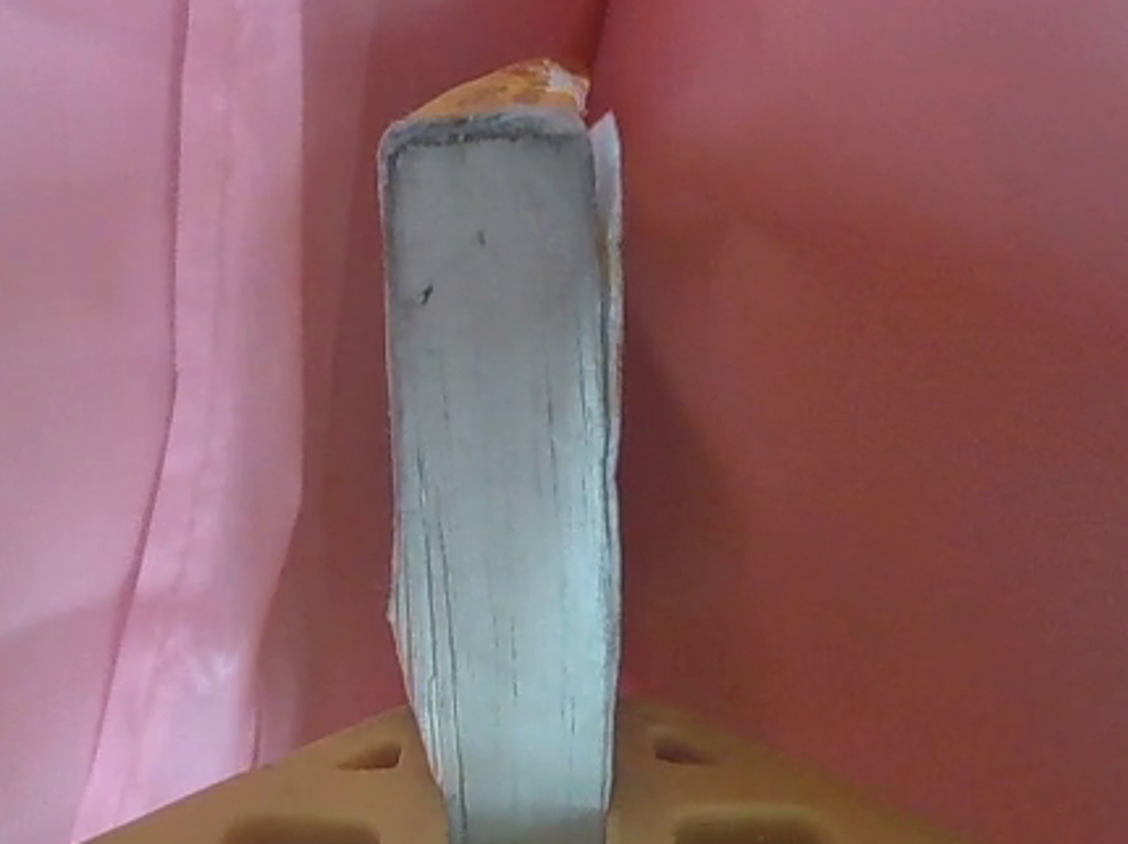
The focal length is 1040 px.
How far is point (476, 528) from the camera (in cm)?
6.5
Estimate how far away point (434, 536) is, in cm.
6.5
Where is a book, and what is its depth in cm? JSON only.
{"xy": [499, 187], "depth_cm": 6.1}
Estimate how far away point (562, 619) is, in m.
0.07
